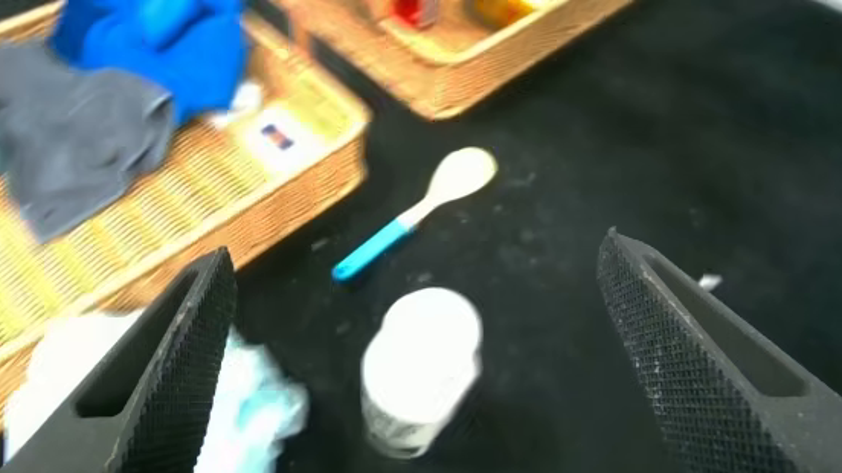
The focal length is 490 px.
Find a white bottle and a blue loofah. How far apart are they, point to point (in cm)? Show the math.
White bottle: at (420, 371), depth ≈ 21.6 cm
Blue loofah: at (226, 443), depth ≈ 25.9 cm
Offset across the image ≈ 10.9 cm
Depth offset = 25.9 - 21.6 = 4.3 cm
Distance = sqrt(offset across the image^2 + depth offset^2) = sqrt(10.9^2 + 4.3^2) = 11.7 cm
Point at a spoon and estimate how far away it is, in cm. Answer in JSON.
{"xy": [417, 214], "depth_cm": 42.2}
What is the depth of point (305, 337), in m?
0.368
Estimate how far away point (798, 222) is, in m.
0.436
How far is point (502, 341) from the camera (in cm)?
37.1
